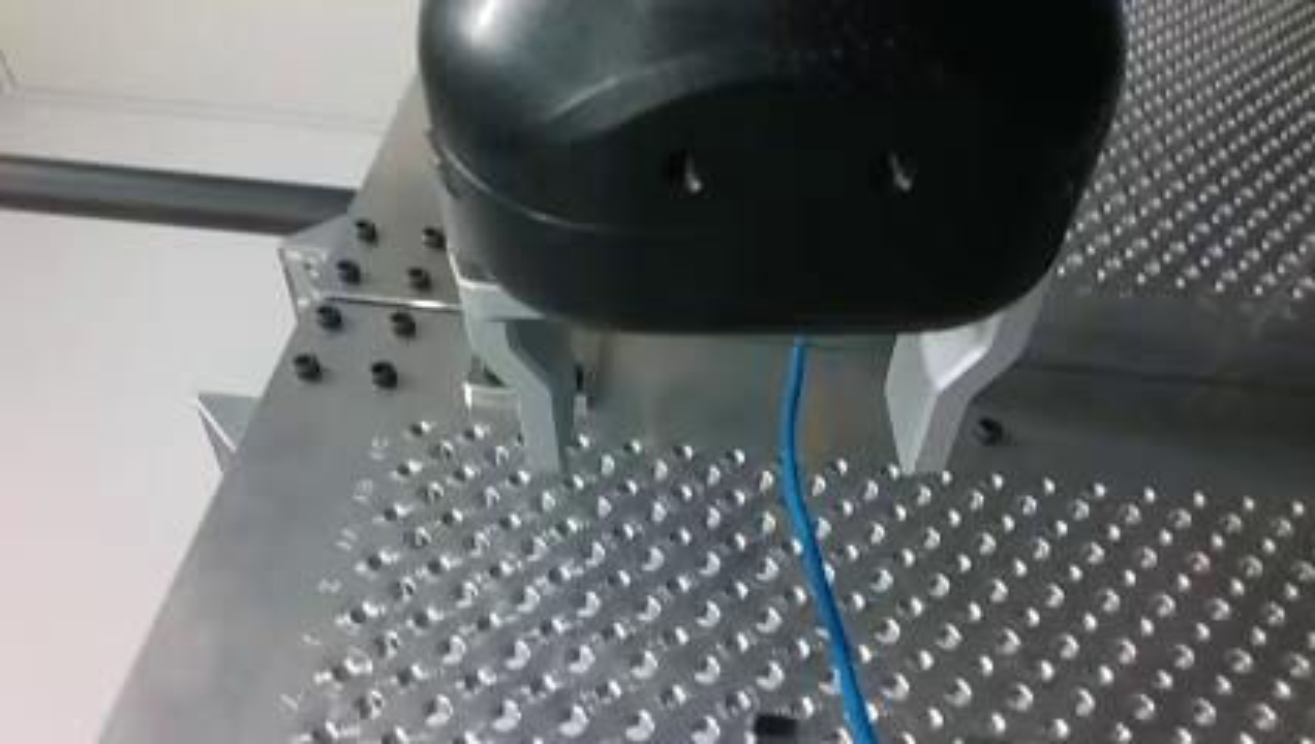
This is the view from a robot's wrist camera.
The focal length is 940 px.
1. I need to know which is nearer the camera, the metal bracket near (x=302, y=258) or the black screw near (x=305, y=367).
black screw
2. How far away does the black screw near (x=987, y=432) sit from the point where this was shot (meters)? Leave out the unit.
0.374
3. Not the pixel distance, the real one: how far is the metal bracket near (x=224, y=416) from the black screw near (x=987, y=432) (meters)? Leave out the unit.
0.300
